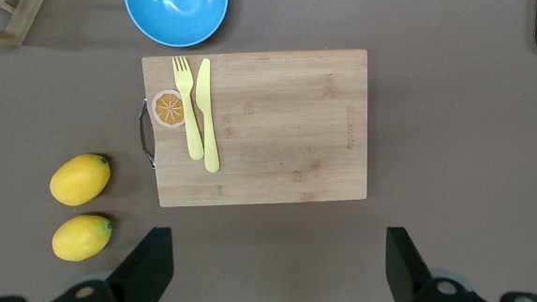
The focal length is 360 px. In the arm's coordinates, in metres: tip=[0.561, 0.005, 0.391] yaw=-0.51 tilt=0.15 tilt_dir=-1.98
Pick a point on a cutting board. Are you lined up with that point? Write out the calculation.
Cutting board: pixel (290, 108)
Going straight down, the gripper lands at: (292, 79)
Offset right in the image ≈ -0.003 m
Offset up in the image ≈ -0.043 m
Image right, in the arm's axes = (cos(yaw), sin(yaw)) = (cos(-0.51), sin(-0.51)) = (0.873, -0.488)
Image up, in the arm's axes = (-sin(yaw), cos(yaw)) = (0.488, 0.873)
Move = offset right × image right + offset up × image up = -0.003 × (0.873, -0.488) + (-0.043) × (0.488, 0.873) = (-0.024, -0.036) m
Goal = tip + move = (0.561, 0.005) + (-0.024, -0.036) = (0.537, -0.031) m
Distance to move = √((-0.024)² + (-0.036)²) = 0.043 m
Lined up (within 0.02 m)? 0.043 ≥ 0.02, so no
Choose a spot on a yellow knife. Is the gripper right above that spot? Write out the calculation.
Yellow knife: pixel (202, 83)
Going straight down, the gripper lands at: (292, 79)
Offset right in the image ≈ -0.132 m
Offset up in the image ≈ -0.003 m
Image right, in the arm's axes = (cos(yaw), sin(yaw)) = (cos(-0.51), sin(-0.51)) = (0.873, -0.488)
Image up, in the arm's axes = (-sin(yaw), cos(yaw)) = (0.488, 0.873)
Move = offset right × image right + offset up × image up = -0.132 × (0.873, -0.488) + (-0.003) × (0.488, 0.873) = (-0.117, 0.062) m
Goal = tip + move = (0.561, 0.005) + (-0.117, 0.062) = (0.444, 0.067) m
Distance to move = √((-0.117)² + 0.062²) = 0.132 m
Lined up (within 0.02 m)? 0.132 ≥ 0.02, so no
